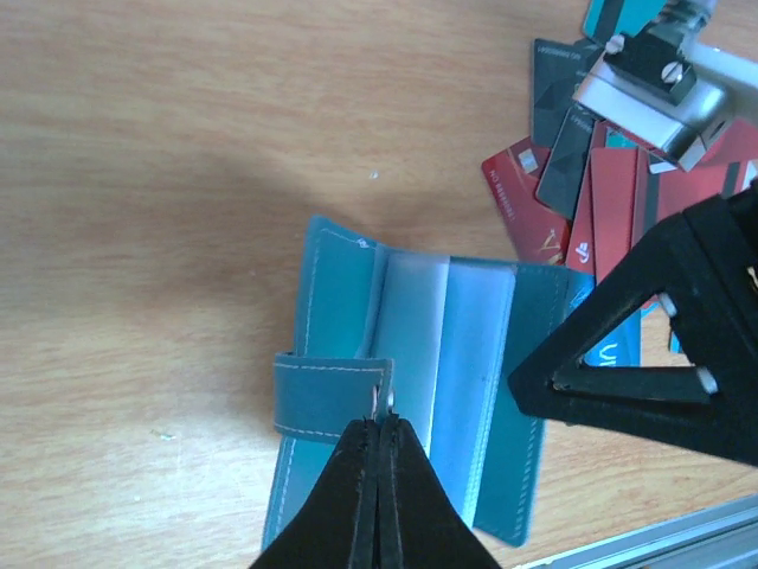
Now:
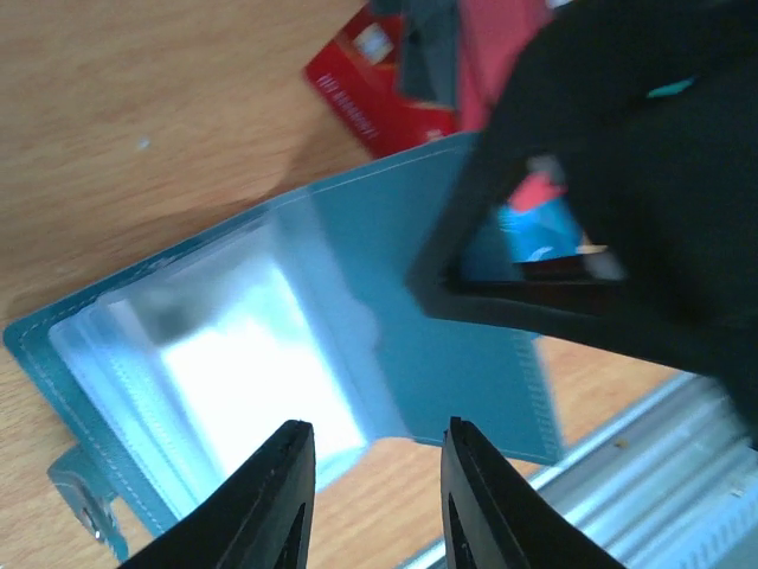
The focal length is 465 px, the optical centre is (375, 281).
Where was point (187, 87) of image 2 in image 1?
[412, 150]
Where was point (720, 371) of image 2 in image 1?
on the gripper
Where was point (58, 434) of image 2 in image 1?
[247, 351]
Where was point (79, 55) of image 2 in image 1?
[361, 114]
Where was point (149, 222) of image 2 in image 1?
[360, 225]
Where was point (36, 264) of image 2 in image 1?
[286, 227]
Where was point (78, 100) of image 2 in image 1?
[350, 138]
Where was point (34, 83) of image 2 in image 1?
[332, 121]
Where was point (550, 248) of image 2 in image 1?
[617, 346]
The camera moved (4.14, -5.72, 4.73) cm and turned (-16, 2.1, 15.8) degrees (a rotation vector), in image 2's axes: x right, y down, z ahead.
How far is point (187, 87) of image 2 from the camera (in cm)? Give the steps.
In image 1: (412, 150)
Lens distortion: small
Without the rotation = (412, 150) rotated by (16, -2.1, -15.8) degrees = (337, -8)
Shift in x = 337 − 187 = 150 px
Pixels from centre = 337 − 375 = -38 px
Depth = (focal length × move right − pixels from centre × move ahead) / shift = (465 × 4.14 − (-38) × 4.73) / 150 = (1925.1 − (-179.74)) / 150 = 2104.84 / 150 = 14.0 cm
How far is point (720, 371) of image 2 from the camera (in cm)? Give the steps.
In image 1: it moves with the camera, so can't triangulate
Depth by eye ≈ 6.2 cm
